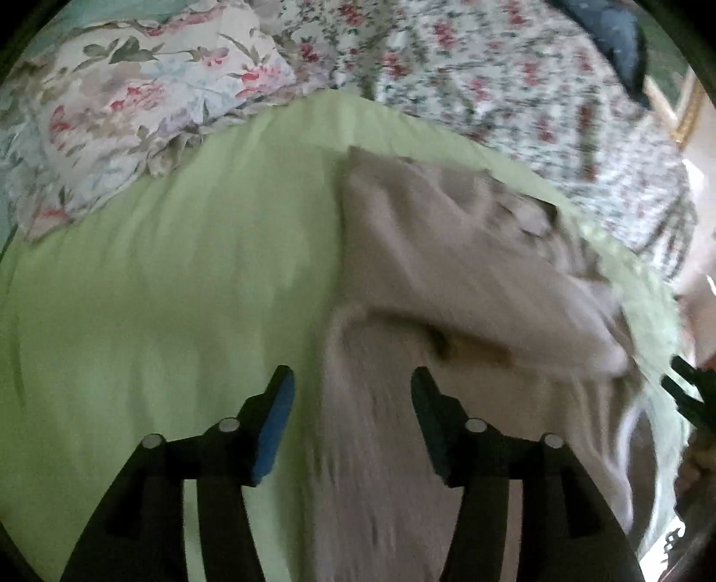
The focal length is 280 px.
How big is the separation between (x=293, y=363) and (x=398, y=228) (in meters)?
0.13

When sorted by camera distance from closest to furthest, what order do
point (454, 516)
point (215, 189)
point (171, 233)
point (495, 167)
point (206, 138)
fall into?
point (454, 516), point (171, 233), point (215, 189), point (206, 138), point (495, 167)

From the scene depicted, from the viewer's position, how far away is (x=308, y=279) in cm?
18.7

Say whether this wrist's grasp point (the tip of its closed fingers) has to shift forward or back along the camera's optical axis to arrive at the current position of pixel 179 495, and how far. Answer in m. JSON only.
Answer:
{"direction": "back", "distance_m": 0.079}

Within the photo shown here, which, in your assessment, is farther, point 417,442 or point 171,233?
point 171,233

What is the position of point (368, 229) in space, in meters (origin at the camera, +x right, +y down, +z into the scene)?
(0.013, -0.054, 0.205)

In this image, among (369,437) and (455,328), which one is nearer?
(369,437)

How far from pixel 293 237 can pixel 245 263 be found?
4.2 centimetres

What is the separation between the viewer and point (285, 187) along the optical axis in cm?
22.6

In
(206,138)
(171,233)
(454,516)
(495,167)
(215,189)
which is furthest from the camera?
(495,167)

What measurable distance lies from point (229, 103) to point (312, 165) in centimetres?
14.5

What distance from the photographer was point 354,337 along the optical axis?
17.0cm

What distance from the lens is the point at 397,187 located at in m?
0.23

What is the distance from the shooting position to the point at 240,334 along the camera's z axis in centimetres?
15.6

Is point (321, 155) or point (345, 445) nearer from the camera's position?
point (345, 445)

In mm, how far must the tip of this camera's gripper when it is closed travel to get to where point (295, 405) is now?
40

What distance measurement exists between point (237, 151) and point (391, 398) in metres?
0.27

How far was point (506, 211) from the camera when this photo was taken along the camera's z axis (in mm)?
290

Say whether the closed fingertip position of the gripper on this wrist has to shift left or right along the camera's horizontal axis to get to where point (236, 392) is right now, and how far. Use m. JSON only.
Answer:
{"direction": "left", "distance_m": 0.063}

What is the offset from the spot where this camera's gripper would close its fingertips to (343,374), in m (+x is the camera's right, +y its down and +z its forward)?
(-0.005, 0.008, 0.027)

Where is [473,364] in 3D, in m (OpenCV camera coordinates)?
(0.085, 0.045, 0.179)

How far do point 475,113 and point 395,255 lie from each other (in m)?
0.36

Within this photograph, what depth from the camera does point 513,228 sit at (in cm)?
28.3

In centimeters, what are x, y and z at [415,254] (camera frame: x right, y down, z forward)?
(5.0, -3.6, 21.3)

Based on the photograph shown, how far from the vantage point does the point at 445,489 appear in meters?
0.12

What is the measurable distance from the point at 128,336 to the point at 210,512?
0.14 metres

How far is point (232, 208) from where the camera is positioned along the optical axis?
0.668ft
